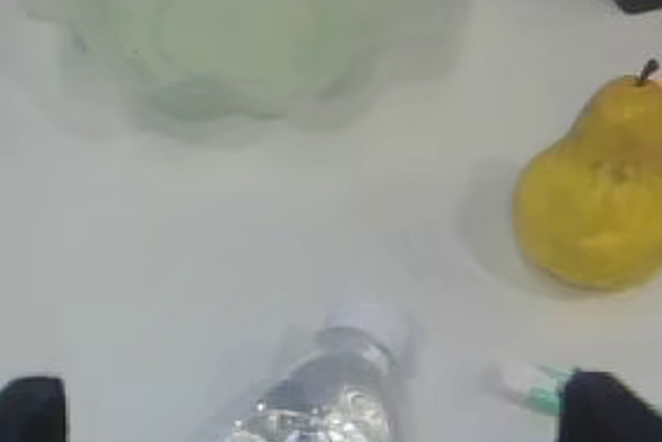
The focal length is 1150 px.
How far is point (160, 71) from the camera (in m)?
0.586
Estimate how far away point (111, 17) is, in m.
0.605
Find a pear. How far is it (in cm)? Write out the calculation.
Position in the image: (597, 204)
Endpoints: (582, 108), (611, 288)
Size in the image = √((611 - 582)² + (288 - 108)²) = 182 px
True size ≈ 7.4 cm
Distance from the camera = focal length · true size / size in the image = 1150 · 7.4 / 182 = 46.8 cm
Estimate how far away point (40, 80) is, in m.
0.582
